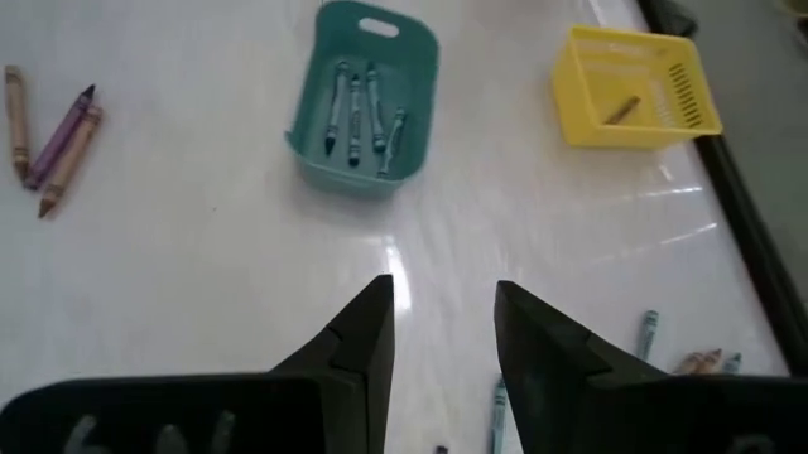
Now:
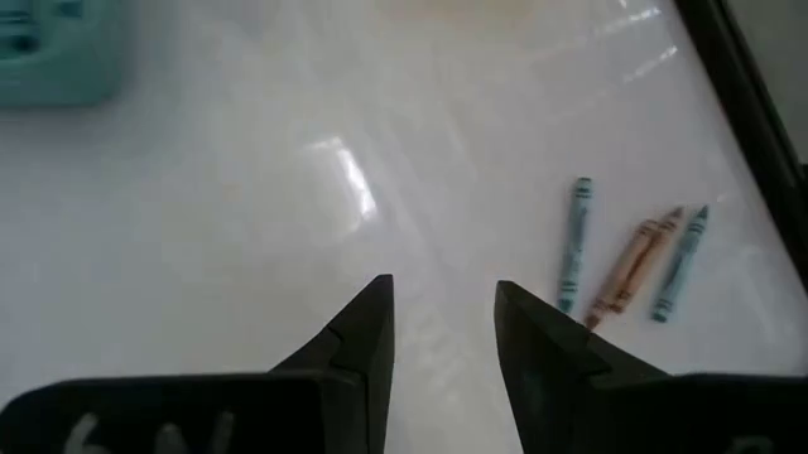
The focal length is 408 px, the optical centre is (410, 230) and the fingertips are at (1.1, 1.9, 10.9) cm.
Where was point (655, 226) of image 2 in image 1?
[701, 358]
